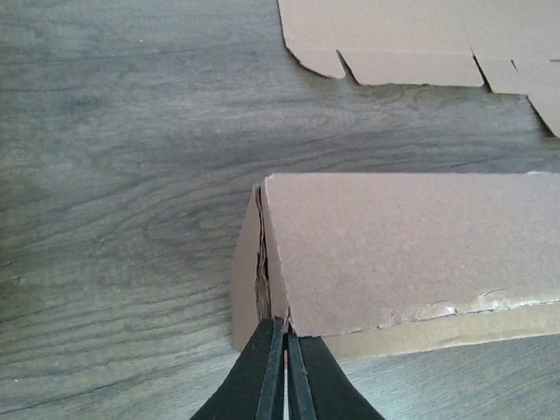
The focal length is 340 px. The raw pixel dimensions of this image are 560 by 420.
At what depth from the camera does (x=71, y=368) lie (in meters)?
0.24

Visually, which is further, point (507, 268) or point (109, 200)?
point (109, 200)

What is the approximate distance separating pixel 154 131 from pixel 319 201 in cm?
24.9

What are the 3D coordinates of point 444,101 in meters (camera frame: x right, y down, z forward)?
(0.187, -0.129, 0.394)

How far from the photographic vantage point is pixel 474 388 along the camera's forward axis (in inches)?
11.59

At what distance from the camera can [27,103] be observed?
0.982 ft

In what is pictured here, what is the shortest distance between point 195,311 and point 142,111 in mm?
189

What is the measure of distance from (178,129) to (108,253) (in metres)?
0.13

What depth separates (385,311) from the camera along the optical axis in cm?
9.3

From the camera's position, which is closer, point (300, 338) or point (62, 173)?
point (300, 338)

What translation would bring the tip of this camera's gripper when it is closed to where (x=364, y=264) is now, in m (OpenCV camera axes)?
(0.023, -0.019, 0.006)

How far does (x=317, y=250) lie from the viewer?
0.10 metres

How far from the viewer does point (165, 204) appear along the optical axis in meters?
0.29

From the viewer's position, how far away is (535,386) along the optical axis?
1.003 ft

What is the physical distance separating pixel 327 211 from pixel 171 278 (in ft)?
0.66

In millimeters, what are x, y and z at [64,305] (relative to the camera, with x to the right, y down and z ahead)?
(-165, 70, 255)

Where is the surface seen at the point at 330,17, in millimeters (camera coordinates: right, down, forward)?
(55, -230, 400)

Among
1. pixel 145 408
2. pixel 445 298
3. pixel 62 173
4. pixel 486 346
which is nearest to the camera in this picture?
pixel 445 298

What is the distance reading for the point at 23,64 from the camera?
12.21 inches

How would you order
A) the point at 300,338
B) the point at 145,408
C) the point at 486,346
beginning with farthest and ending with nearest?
the point at 486,346 > the point at 145,408 > the point at 300,338

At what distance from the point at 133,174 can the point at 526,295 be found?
28.7 cm

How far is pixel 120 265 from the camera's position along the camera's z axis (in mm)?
271

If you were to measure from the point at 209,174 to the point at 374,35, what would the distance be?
0.26 m

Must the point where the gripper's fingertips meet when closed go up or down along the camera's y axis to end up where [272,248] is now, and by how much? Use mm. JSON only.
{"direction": "up", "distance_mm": 24}

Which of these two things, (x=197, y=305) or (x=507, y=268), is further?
(x=197, y=305)

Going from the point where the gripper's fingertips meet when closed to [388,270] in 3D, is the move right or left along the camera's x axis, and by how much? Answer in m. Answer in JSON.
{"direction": "right", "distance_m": 0.030}

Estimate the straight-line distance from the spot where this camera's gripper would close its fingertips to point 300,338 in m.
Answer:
0.02
